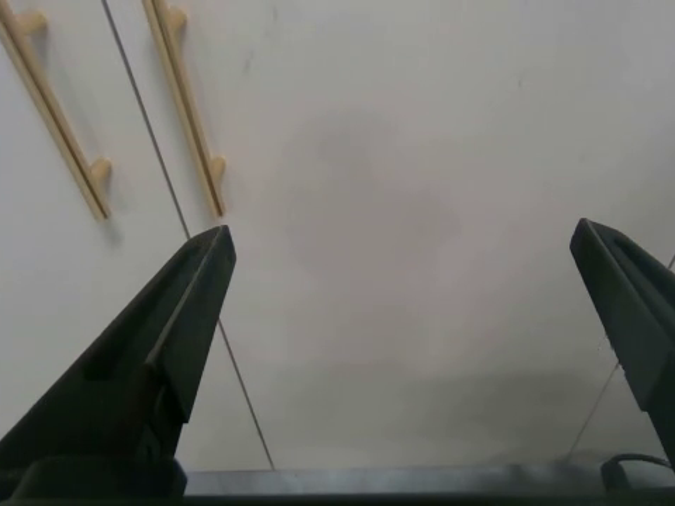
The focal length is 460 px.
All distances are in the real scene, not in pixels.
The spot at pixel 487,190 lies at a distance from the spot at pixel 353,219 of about 9.9 centimeters.
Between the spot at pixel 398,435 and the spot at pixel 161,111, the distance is 45.4 centimeters.
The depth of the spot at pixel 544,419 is 53.4 centimeters.
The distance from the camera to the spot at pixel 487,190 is 32.3 centimeters.
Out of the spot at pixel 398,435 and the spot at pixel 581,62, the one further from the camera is the spot at pixel 398,435.
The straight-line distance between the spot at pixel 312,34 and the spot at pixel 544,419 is 50.1 centimeters.
